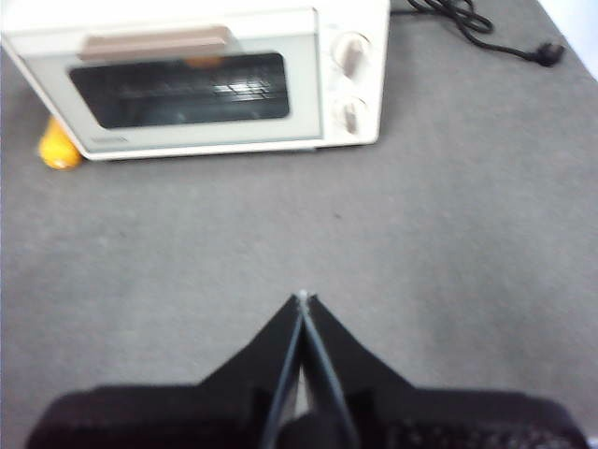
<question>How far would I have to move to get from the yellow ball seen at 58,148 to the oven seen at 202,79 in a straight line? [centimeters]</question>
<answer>roughly 22.0 cm</answer>
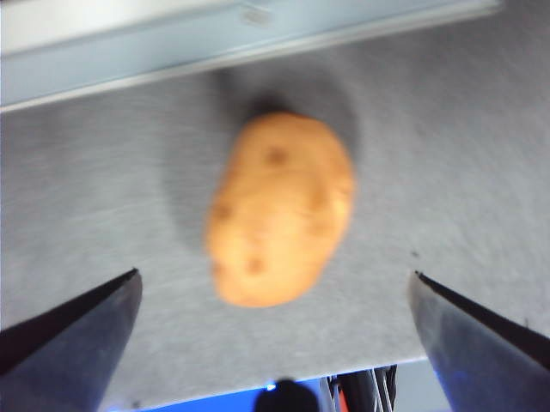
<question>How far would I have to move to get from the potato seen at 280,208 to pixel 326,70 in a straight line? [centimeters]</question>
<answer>roughly 7.6 cm</answer>
